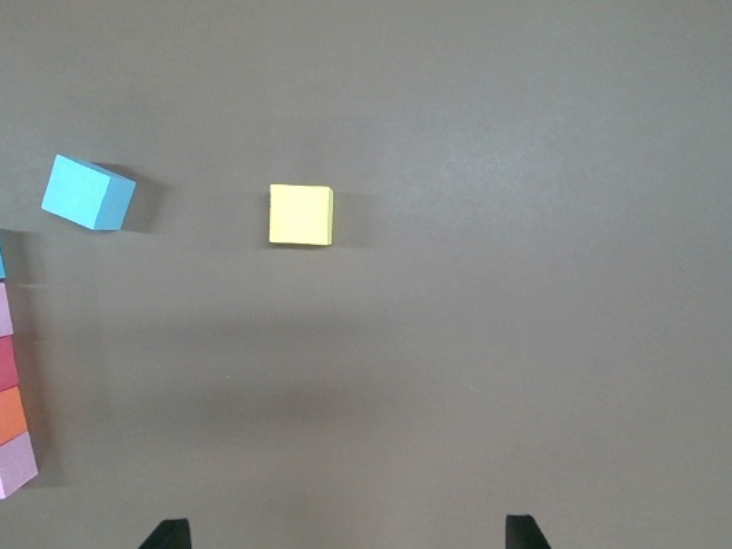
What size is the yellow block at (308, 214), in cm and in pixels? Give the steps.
Real size: about 6.5 cm
Edge pixels: (270, 214), (332, 214)
Apparent size = 332 - 270 = 62 px
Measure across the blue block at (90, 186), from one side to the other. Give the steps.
Real size: about 6.4 cm
Edge pixels: (78, 223), (97, 166)
Apparent size = sqrt((97 - 78)^2 + (223 - 166)^2) = 60 px
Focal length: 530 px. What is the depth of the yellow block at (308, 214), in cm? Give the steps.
Distance from the camera = focal length * real size / apparent size = 530 * 6.5 / 62 = 55.6 cm
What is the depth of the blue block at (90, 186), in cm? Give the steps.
Distance from the camera = focal length * real size / apparent size = 530 * 6.4 / 60 = 56.5 cm
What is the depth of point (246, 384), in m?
0.655
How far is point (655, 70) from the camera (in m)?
0.588
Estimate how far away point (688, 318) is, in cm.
63.9
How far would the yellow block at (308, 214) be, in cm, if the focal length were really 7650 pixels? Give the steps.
Distance from the camera = focal length * real size / apparent size = 7650 * 6.5 / 62 = 802.0 cm
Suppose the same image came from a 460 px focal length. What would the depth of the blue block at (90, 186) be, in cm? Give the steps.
Distance from the camera = focal length * real size / apparent size = 460 * 6.4 / 60 = 49.1 cm
